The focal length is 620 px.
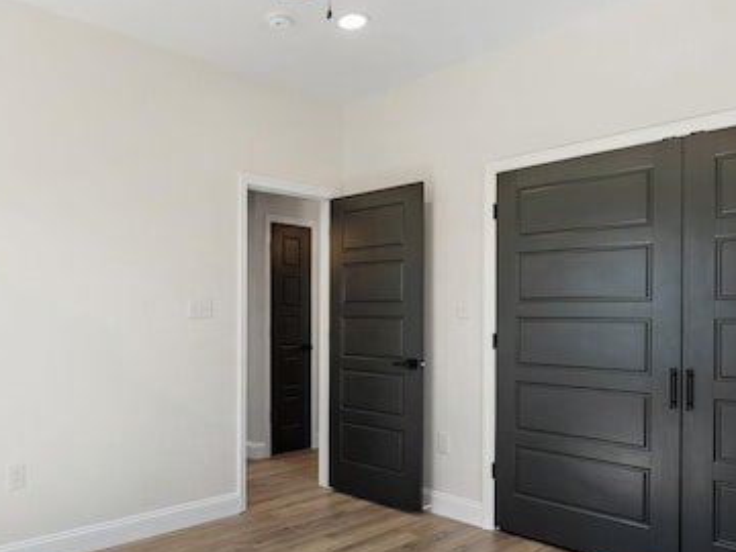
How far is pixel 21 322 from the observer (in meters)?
2.93

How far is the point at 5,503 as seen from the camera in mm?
2798

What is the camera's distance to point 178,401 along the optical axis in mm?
3625

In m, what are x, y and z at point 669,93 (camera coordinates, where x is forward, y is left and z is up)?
(3.43, -1.45, 0.88)

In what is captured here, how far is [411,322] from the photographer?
4.14 m

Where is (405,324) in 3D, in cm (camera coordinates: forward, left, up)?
(416, -23, -33)

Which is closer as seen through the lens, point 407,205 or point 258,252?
point 407,205

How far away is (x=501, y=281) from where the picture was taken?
3889 mm

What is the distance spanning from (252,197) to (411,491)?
299 cm

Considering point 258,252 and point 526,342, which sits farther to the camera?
point 258,252

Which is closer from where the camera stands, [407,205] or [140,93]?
[140,93]

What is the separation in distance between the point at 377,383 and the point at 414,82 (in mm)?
2056

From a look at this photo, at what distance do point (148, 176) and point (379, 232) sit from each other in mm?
1594

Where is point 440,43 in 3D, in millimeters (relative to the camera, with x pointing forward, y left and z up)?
(3878, -392, 1343)

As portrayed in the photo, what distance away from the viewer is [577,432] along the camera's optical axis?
355 centimetres

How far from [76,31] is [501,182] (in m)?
2.56

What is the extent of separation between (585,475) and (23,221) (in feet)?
10.7

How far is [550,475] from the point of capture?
3614 millimetres

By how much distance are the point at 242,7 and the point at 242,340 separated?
196 centimetres

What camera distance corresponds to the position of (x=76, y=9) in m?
3.17

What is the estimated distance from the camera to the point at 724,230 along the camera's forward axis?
314 centimetres

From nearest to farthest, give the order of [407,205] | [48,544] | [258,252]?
[48,544] → [407,205] → [258,252]

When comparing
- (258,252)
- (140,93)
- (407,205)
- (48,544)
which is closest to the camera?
(48,544)
